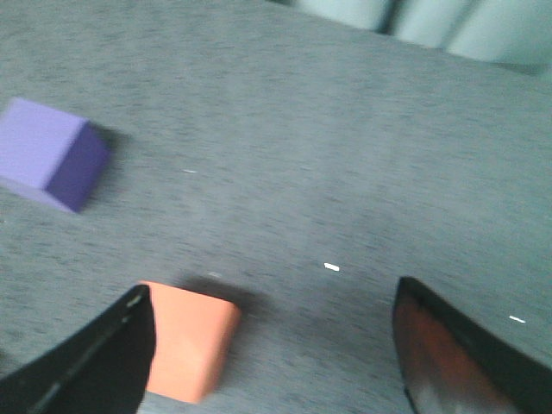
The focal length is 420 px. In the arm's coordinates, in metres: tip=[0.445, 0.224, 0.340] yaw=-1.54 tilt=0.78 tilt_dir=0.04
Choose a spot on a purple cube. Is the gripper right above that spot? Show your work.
Purple cube: pixel (54, 155)
Going straight down, the gripper lands at: (286, 360)
Offset right in the picture: about -0.160 m
Offset up in the picture: about 0.134 m
Picture right, in the arm's axes = (cos(yaw), sin(yaw)) = (cos(-1.54), sin(-1.54)) = (0.031, -1.000)
Picture up, in the arm's axes = (-sin(yaw), cos(yaw)) = (1.000, 0.031)
Move = offset right * picture right + offset up * picture up = -0.160 * (0.031, -1.000) + 0.134 * (1.000, 0.031) = (0.129, 0.164) m
Goal = tip + move = (0.445, 0.224) + (0.129, 0.164) = (0.574, 0.388) m
Length of the move = sqrt(0.129^2 + 0.164^2) = 0.209 m
Lined up (within 0.02 m)? 0.209 >= 0.02, so no
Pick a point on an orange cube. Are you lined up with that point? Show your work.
Orange cube: pixel (196, 323)
Going straight down, the gripper lands at: (286, 360)
Offset right in the picture: about -0.054 m
Offset up in the picture: about 0.019 m
Picture right, in the arm's axes = (cos(yaw), sin(yaw)) = (cos(-1.54), sin(-1.54)) = (0.031, -1.000)
Picture up, in the arm's axes = (-sin(yaw), cos(yaw)) = (1.000, 0.031)
Move = offset right * picture right + offset up * picture up = -0.054 * (0.031, -1.000) + 0.019 * (1.000, 0.031) = (0.017, 0.055) m
Goal = tip + move = (0.445, 0.224) + (0.017, 0.055) = (0.462, 0.279) m
Length of the move = sqrt(0.017^2 + 0.055^2) = 0.058 m
Lined up (within 0.02 m)? 0.058 >= 0.02, so no
